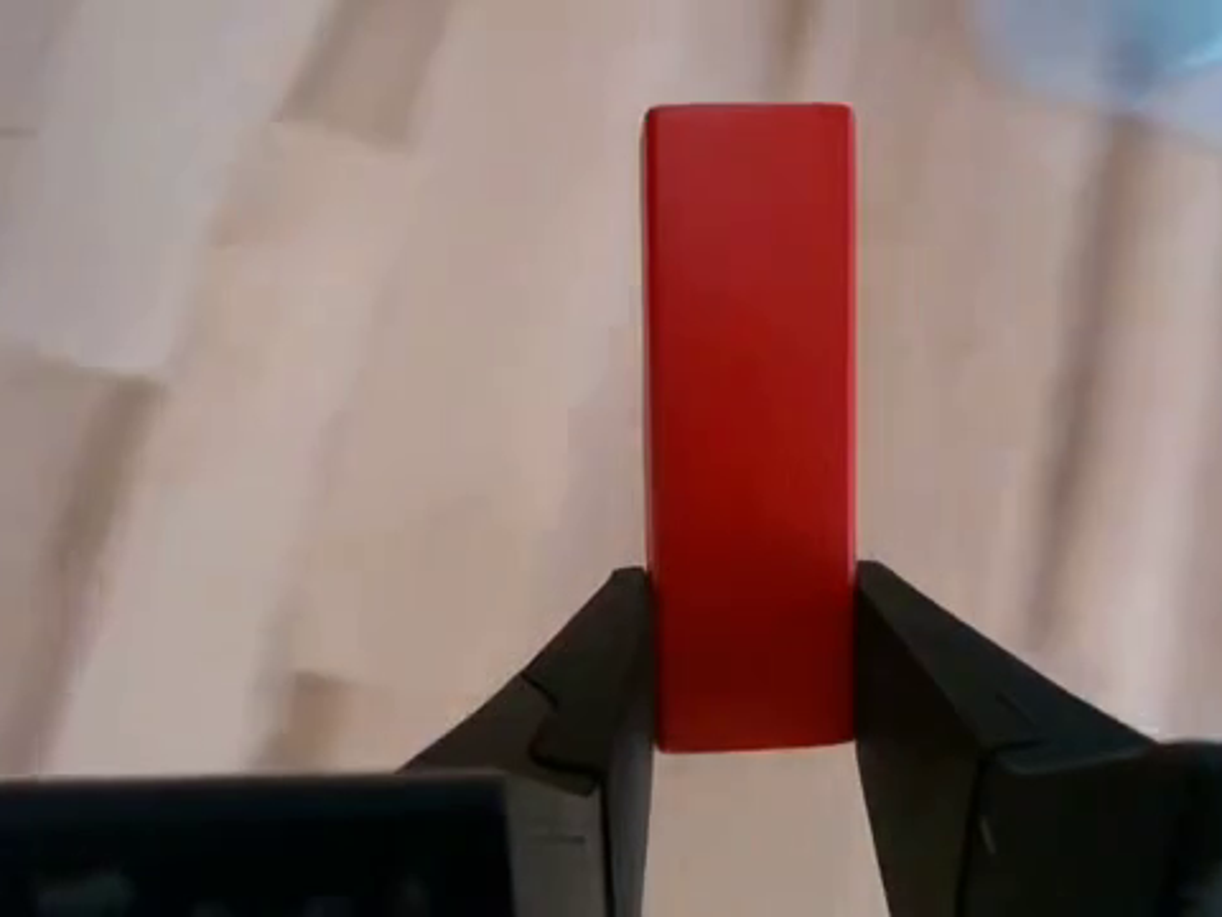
1. Jaw opening for the red bar block?
0.9 inches
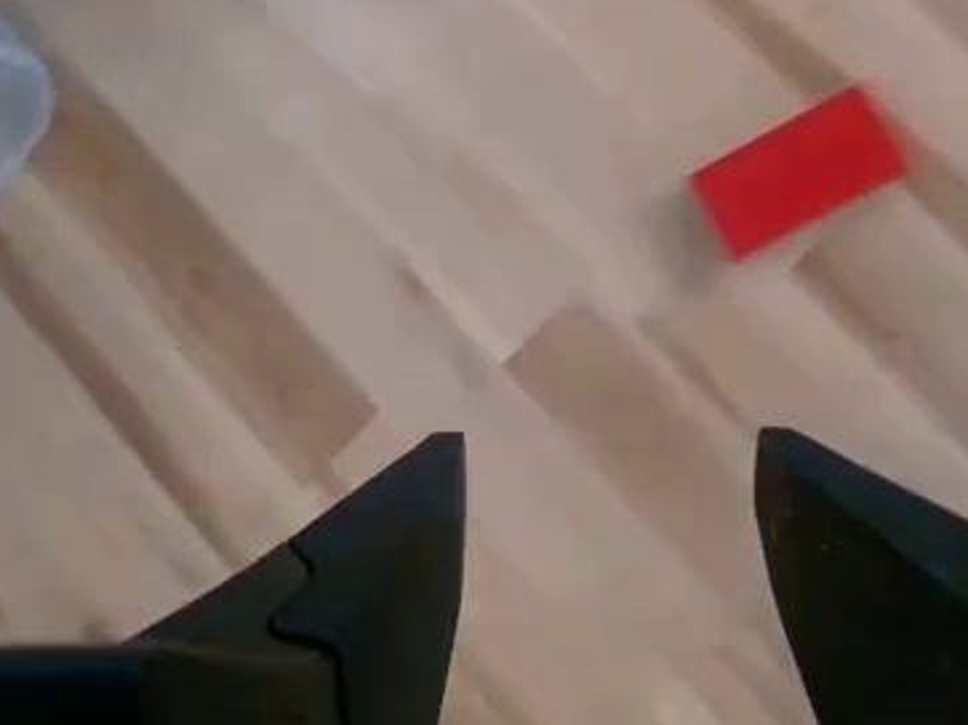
2. Jaw opening for the red block?
1.2 inches
